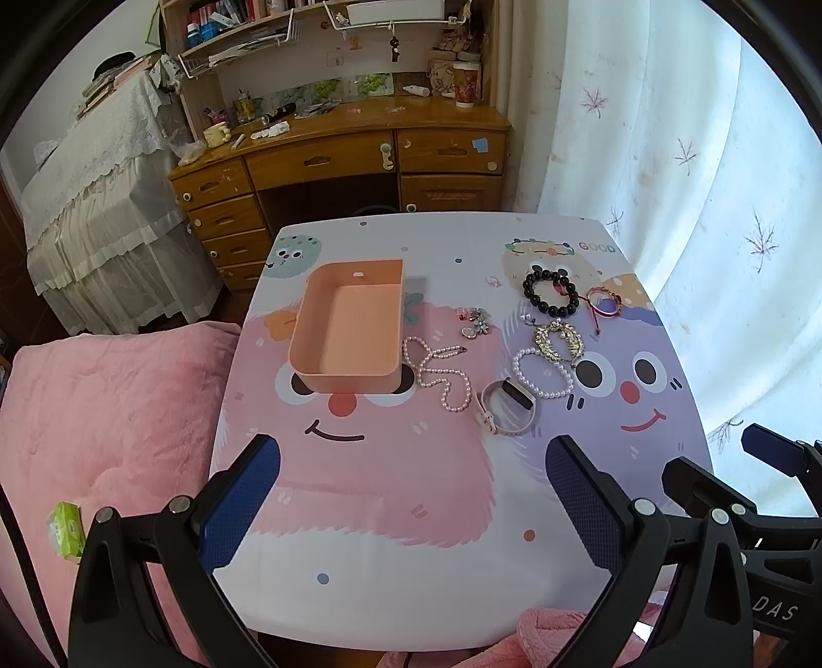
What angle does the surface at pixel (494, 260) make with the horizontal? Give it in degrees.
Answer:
0°.
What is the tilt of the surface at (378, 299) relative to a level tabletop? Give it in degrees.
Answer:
2°.
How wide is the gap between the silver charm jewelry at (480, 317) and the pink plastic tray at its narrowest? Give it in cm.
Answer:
7 centimeters.
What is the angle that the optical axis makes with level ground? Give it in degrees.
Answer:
54°.
